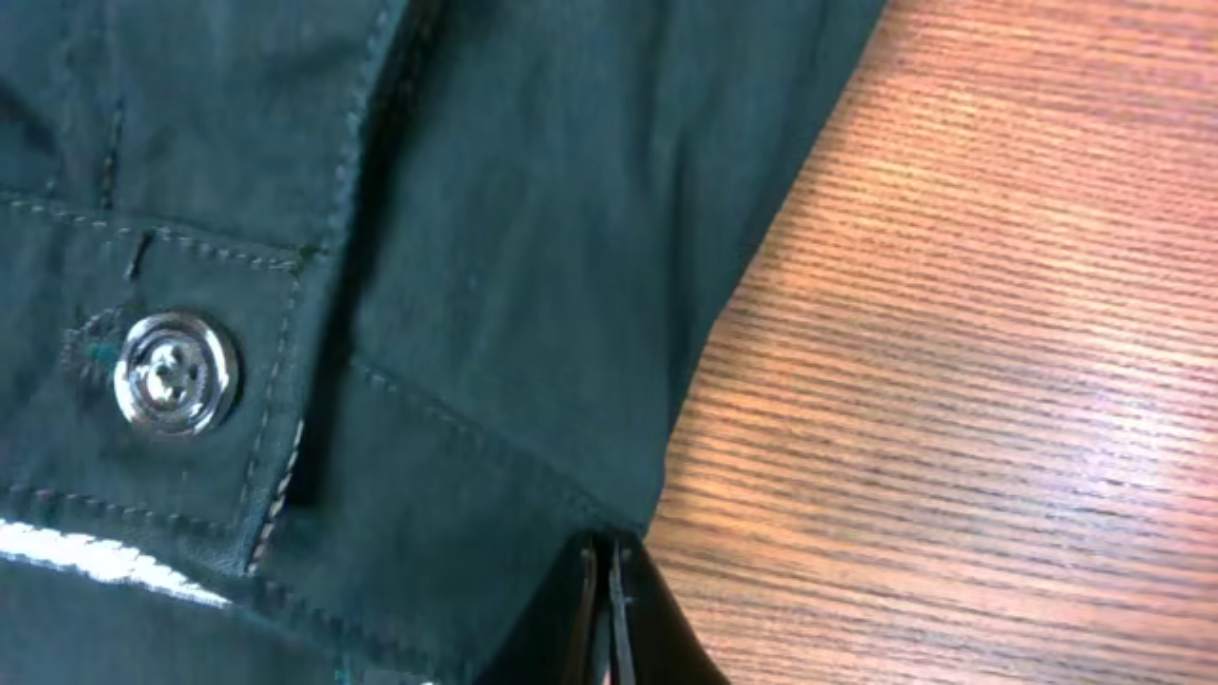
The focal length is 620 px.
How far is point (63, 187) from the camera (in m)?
0.114
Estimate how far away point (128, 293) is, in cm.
11.4
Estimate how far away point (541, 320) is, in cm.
11.5
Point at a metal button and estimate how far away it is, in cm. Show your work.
Location: (176, 371)
Edges: (156, 432), (198, 316)
Apparent size = sqrt((198 - 156)^2 + (432 - 316)^2) = 123 px
Actual size: about 2.3 cm
Distance = focal length * actual size / apparent size = 620 * 2.3 / 123 = 11.6 cm
